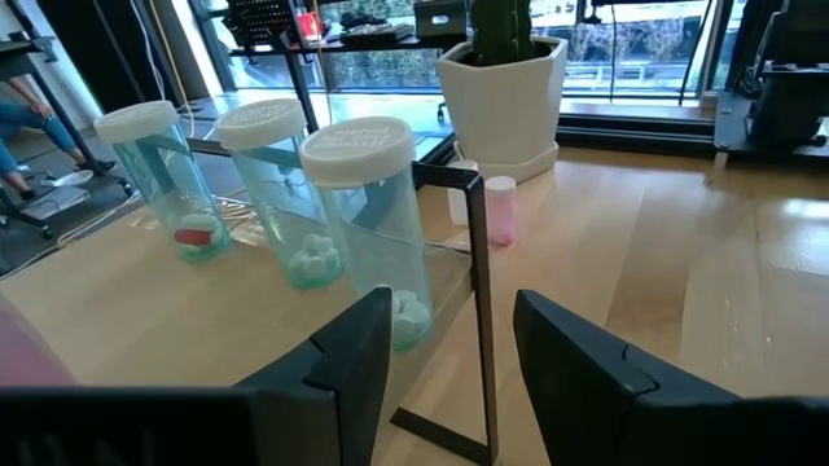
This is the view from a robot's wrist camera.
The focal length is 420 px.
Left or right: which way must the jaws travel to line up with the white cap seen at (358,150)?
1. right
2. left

2

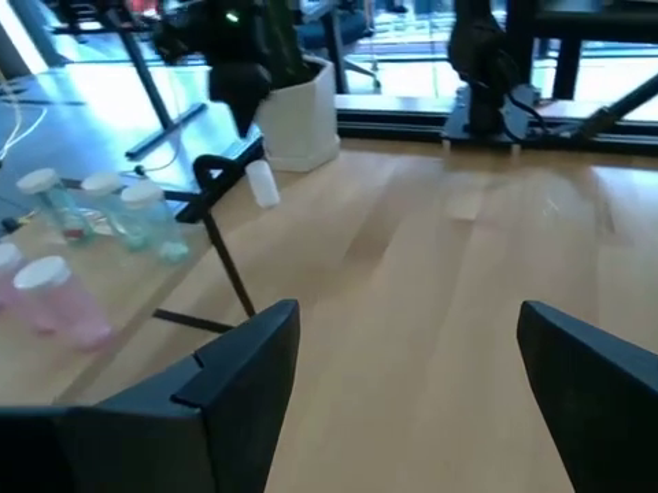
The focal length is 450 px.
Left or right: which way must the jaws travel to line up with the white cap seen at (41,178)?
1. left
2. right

1

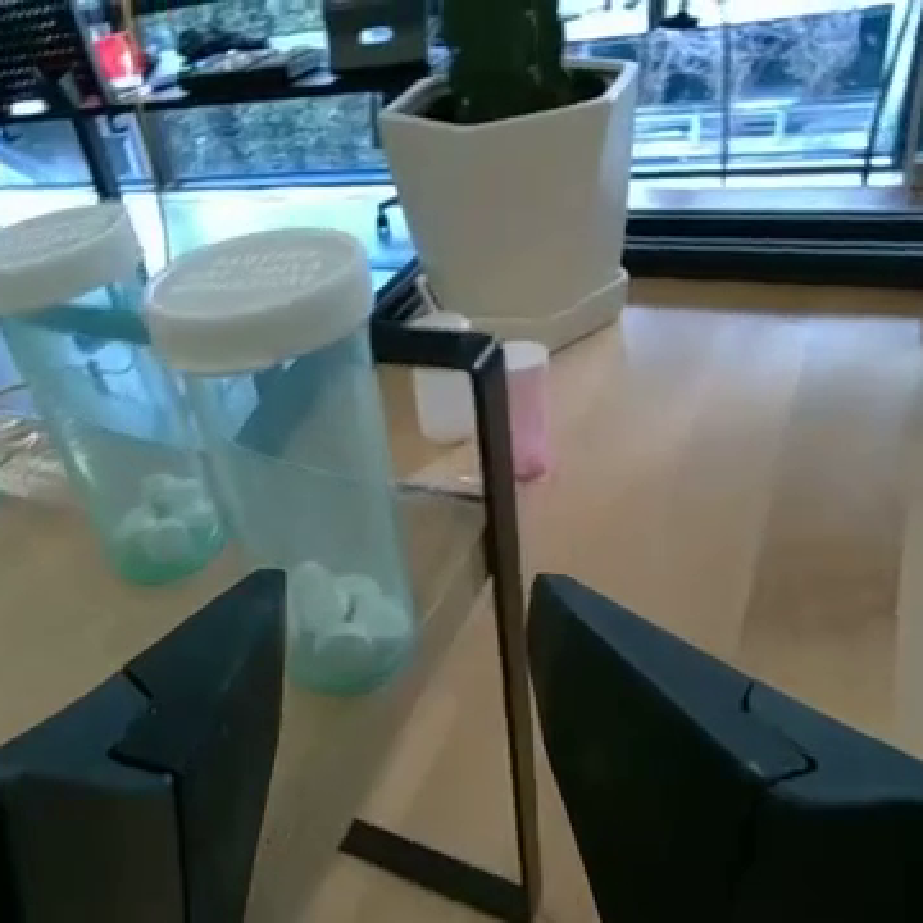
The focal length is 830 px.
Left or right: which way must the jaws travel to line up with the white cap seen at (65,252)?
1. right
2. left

2

